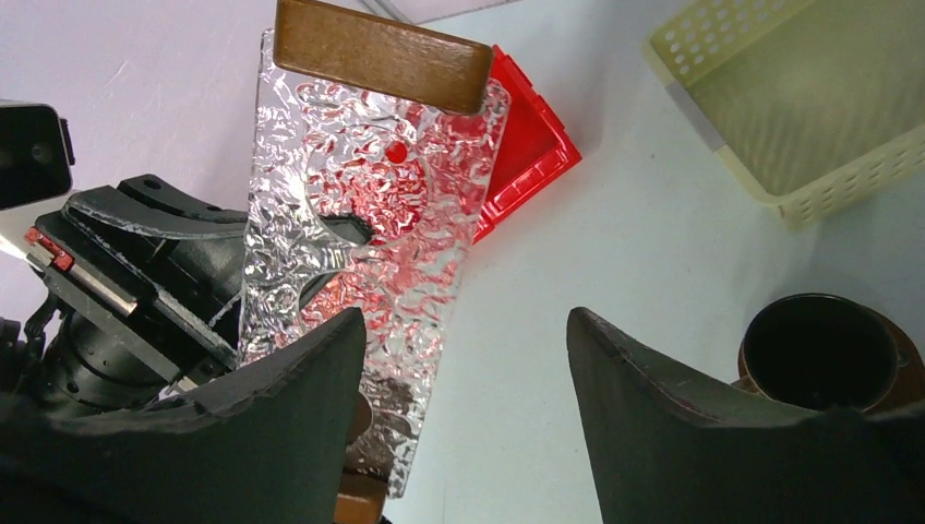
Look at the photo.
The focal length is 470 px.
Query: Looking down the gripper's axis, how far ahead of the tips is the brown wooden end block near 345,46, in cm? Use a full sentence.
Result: Ignoring sideways offset, the brown wooden end block near 345,46 is ahead of the fingertips along the tool axis by 4.1cm.
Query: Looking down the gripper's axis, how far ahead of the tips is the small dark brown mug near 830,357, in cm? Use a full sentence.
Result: Ignoring sideways offset, the small dark brown mug near 830,357 is ahead of the fingertips along the tool axis by 5.1cm.
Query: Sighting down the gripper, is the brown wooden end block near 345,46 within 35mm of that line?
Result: no
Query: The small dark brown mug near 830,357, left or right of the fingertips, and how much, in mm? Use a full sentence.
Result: The lateral offset of the small dark brown mug near 830,357 from the gripper fingertips is 217mm right.
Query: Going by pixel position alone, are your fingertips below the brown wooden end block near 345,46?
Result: Yes.
